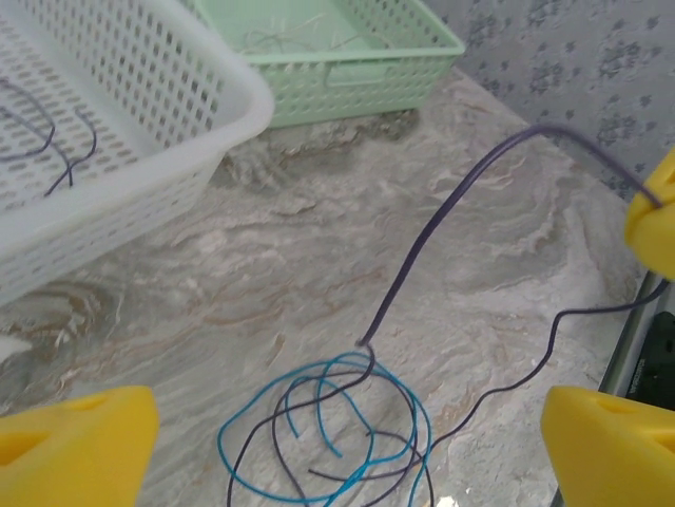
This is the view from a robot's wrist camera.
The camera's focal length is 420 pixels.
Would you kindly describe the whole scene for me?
Two plastic baskets with holes in their sides, one white and one pale green, sit towards the back, and each has some thin strands inside. In front of them lies a loose tangle of blue and dark purple cables, with one purple cable arching up to a yellow object at the right edge. Two more yellow parts, probably the gripper's fingers, show in the lower corners.
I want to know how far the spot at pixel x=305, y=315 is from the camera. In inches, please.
Looks like 11.4 inches.
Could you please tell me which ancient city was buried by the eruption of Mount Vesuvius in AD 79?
Pompeii was buried by that eruption, along with nearby towns such as Herculaneum.
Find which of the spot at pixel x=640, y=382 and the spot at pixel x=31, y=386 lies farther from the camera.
That's the spot at pixel x=640, y=382.
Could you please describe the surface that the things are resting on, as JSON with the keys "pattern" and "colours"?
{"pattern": "marble-like swirls and veins", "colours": ["grey", "white", "brown"]}
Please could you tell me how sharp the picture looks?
Slightly soft, with some blur.
